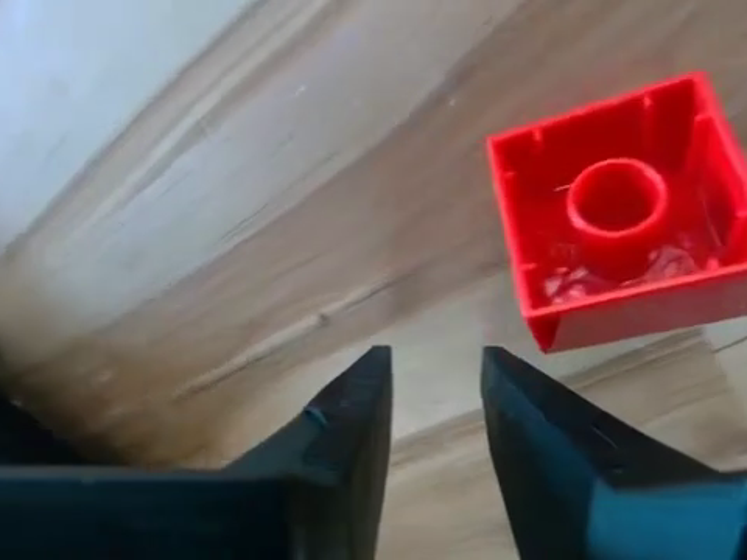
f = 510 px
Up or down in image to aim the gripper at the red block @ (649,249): up
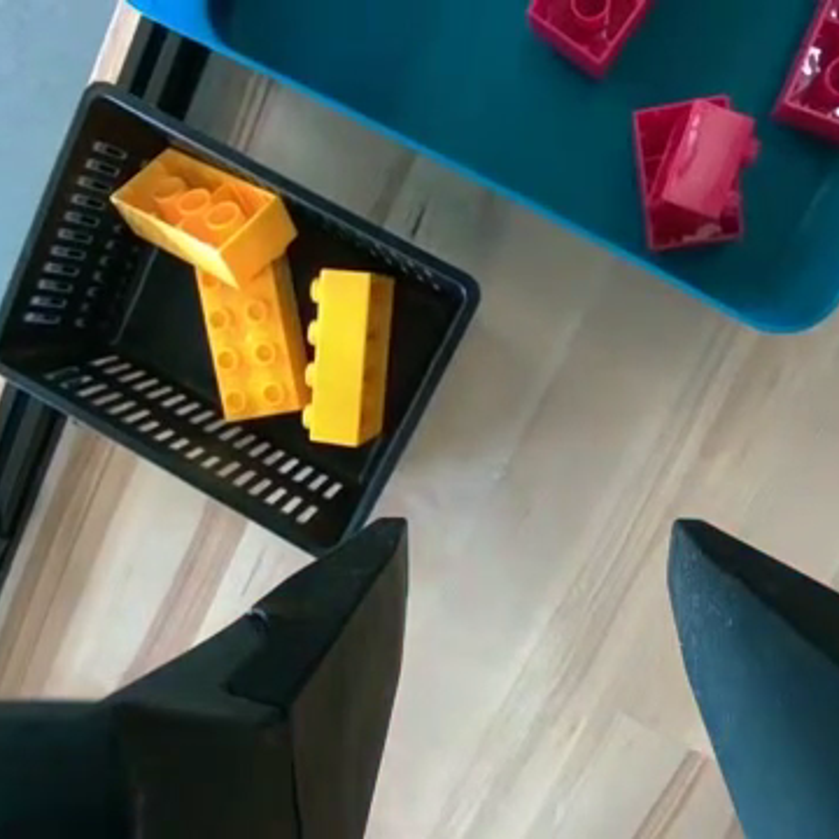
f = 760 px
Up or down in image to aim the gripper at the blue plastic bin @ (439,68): up
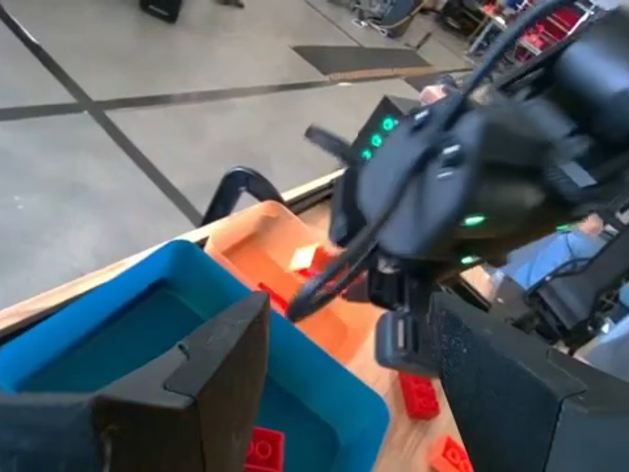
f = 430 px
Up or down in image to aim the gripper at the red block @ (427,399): down
